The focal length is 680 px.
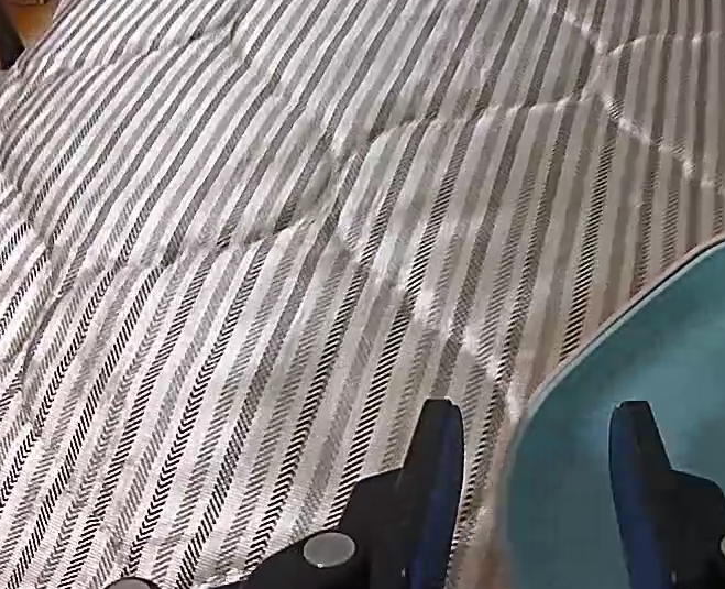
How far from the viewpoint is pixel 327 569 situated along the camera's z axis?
80 mm

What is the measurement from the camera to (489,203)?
8.16 inches

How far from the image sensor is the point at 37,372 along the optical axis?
194 millimetres

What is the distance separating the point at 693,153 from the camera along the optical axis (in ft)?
0.688

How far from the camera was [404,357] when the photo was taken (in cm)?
18.4

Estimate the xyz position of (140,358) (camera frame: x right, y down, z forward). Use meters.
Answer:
(-0.066, 0.019, 0.192)

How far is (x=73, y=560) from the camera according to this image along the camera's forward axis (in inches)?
6.45

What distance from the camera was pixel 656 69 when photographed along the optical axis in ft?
0.758

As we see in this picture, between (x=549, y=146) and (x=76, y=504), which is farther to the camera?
(x=549, y=146)

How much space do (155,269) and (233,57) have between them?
0.318 feet

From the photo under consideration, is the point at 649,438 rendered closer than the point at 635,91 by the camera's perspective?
Yes

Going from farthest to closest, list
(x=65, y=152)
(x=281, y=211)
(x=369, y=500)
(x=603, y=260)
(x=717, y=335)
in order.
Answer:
(x=65, y=152) > (x=281, y=211) > (x=603, y=260) > (x=717, y=335) > (x=369, y=500)

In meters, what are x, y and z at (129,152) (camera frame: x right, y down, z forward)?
(-0.087, -0.049, 0.233)

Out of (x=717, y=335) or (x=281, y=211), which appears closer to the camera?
(x=717, y=335)

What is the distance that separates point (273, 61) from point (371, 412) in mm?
145

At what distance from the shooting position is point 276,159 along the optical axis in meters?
0.225

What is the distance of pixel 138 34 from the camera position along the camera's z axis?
267mm

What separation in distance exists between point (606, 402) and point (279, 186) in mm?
124

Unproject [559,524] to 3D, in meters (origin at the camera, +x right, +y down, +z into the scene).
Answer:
(0.040, 0.050, 0.136)

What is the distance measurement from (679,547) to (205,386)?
0.139 meters

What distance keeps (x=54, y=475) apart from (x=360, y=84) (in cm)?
16.7

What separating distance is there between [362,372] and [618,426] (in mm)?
87

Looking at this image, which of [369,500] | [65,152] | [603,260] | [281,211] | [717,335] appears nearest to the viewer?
[369,500]
